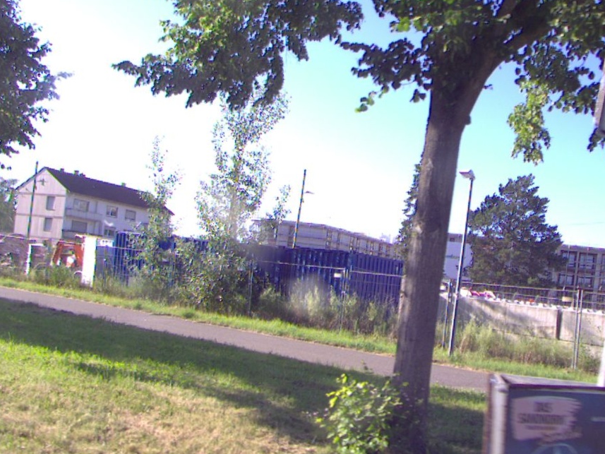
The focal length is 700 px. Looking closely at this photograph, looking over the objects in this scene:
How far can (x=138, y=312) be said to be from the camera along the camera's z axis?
22.8 metres

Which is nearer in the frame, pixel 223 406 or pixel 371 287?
pixel 223 406

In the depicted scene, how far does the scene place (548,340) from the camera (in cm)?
1654

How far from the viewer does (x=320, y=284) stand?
868 inches

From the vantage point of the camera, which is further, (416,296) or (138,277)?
(138,277)

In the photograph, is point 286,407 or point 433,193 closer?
point 433,193

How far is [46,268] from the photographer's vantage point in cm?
2875

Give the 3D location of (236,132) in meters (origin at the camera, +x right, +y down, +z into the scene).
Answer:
(-2.12, -2.99, 24.23)

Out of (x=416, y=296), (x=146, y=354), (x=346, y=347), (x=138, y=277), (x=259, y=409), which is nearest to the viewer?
(x=416, y=296)

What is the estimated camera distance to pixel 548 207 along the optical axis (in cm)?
7654

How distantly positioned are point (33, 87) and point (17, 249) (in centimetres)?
3036

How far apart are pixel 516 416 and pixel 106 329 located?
9.75m

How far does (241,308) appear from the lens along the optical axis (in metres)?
22.5

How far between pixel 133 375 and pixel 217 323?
37.1 feet

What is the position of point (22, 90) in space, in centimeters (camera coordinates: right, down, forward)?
(-467, -216, 1280)

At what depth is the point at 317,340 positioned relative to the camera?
60.5 feet

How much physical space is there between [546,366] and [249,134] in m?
12.7

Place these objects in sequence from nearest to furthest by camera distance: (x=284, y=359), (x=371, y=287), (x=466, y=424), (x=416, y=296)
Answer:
(x=416, y=296), (x=466, y=424), (x=284, y=359), (x=371, y=287)

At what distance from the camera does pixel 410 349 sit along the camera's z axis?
6669 mm

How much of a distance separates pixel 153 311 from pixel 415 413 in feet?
56.1

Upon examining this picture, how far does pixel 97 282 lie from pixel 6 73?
1572cm

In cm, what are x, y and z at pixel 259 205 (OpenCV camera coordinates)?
(-136, -65, 2375)

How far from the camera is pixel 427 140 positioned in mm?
6884
